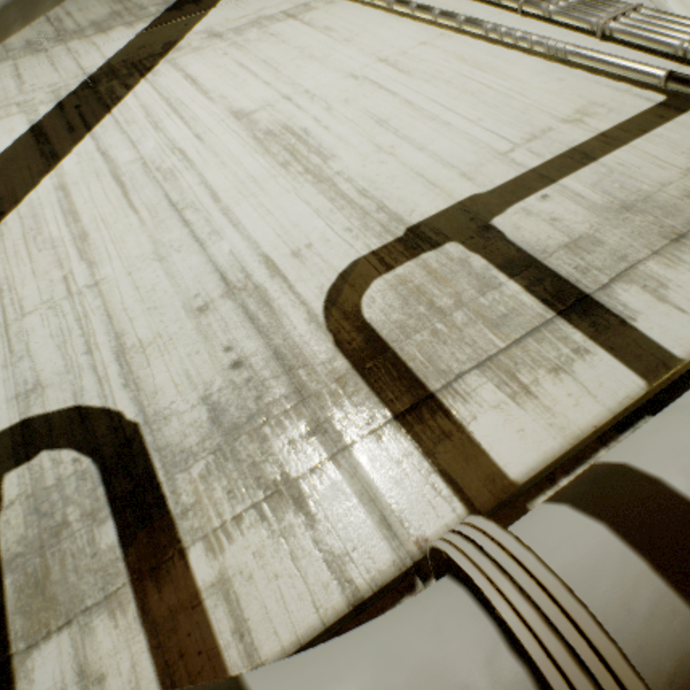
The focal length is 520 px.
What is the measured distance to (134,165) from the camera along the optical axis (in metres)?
3.58

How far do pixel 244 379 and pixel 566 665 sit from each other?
161 centimetres

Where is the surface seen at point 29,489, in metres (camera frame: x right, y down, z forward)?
(-1.20, 0.55, 2.05)

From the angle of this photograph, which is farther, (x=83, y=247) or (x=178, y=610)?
(x=83, y=247)

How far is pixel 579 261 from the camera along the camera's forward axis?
2.33 meters

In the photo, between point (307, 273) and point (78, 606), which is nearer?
point (78, 606)

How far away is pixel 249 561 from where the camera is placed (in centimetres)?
173

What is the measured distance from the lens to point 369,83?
152 inches

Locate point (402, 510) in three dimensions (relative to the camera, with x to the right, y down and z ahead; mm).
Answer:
(196, 551, 1752)

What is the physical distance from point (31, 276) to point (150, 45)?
343 cm

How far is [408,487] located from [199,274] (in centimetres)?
159

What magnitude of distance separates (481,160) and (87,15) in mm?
5800

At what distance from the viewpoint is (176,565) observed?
1.77 metres

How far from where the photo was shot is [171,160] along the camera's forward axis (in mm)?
3545

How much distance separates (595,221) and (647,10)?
7.95ft

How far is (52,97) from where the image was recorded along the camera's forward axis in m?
4.62

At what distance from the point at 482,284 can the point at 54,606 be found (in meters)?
2.02

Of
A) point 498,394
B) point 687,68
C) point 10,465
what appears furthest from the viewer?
point 687,68

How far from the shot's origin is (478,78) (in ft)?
12.0

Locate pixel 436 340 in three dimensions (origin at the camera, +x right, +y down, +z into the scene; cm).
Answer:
(39, -2, 218)

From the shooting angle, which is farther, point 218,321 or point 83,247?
point 83,247

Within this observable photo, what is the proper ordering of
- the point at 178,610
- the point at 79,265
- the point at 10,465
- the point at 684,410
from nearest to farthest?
1. the point at 684,410
2. the point at 178,610
3. the point at 10,465
4. the point at 79,265

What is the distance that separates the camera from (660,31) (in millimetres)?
3410
